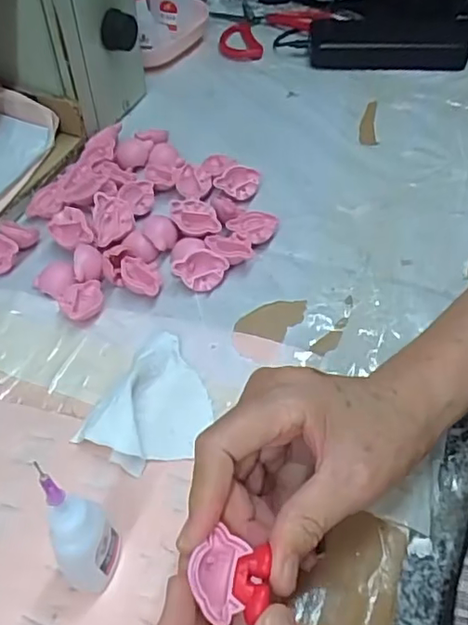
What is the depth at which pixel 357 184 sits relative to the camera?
46.4 cm

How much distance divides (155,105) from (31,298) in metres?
0.25

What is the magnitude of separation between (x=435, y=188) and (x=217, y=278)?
20.7cm

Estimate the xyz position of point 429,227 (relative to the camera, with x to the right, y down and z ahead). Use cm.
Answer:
(14.8, -6.4, 43.4)

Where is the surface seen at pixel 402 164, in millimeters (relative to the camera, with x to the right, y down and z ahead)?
(142, -124, 483)

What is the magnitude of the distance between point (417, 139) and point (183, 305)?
27.6 centimetres

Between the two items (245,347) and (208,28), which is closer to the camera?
(245,347)

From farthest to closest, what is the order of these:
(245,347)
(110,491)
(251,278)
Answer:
1. (251,278)
2. (245,347)
3. (110,491)

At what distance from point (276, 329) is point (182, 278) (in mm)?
75

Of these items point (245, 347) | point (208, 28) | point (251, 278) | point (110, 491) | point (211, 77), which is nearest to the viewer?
point (110, 491)

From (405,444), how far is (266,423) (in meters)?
0.07

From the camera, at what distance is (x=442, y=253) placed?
16.44 inches

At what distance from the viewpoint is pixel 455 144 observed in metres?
0.51

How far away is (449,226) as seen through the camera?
0.44m

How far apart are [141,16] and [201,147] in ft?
0.58

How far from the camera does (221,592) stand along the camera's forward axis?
0.725ft

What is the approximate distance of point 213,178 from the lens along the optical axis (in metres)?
0.46

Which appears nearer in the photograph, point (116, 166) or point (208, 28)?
point (116, 166)

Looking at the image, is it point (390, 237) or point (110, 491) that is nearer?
point (110, 491)

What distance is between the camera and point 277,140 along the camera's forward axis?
0.52 m

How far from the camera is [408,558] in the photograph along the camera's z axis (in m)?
0.28

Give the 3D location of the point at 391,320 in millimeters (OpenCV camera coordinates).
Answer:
(104, 6, 377)

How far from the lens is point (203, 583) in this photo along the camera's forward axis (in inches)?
8.79
